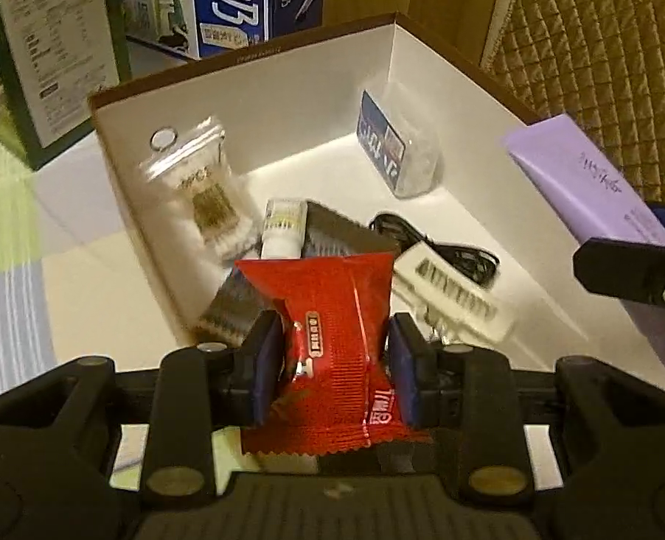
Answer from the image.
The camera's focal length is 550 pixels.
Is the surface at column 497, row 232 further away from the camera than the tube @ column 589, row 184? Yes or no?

yes

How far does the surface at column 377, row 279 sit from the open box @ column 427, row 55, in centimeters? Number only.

29

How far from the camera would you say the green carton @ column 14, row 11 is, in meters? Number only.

0.32

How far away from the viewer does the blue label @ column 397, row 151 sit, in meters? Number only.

0.41

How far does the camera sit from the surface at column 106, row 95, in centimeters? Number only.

31

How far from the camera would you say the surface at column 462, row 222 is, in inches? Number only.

17

